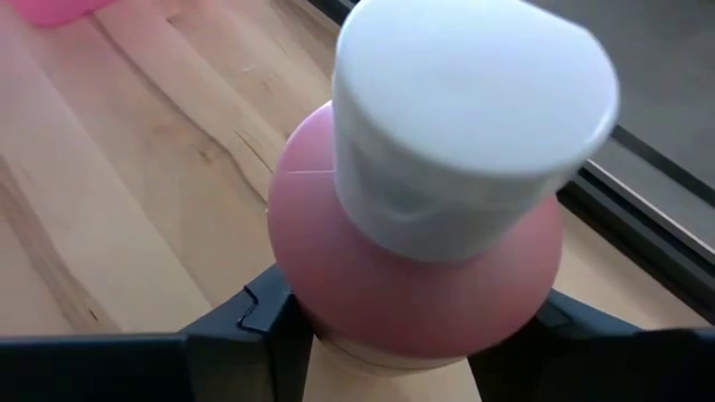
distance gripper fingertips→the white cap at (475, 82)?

7.8 centimeters

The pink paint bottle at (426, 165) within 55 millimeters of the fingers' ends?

Nope

